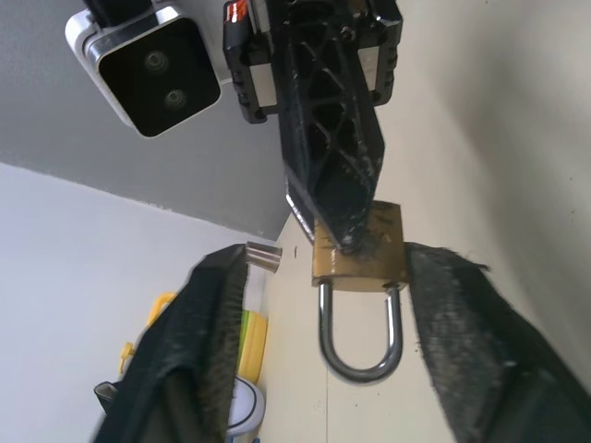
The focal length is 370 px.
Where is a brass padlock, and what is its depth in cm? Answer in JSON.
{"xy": [376, 268], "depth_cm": 9.5}
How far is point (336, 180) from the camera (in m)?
0.090
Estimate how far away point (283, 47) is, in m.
0.107
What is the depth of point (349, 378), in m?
0.092
